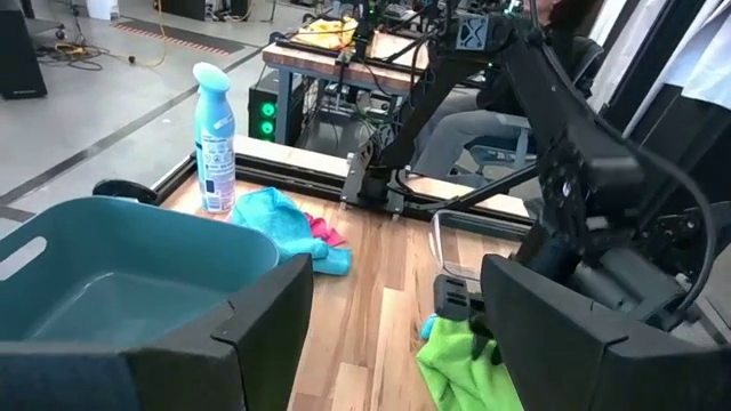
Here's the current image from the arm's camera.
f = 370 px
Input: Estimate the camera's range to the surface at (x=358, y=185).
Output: 76.8cm
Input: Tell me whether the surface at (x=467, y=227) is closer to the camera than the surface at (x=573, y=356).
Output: no
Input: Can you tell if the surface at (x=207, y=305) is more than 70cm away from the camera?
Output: no
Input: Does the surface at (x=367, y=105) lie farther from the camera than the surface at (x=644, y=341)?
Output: yes
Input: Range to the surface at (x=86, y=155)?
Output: 226.0cm
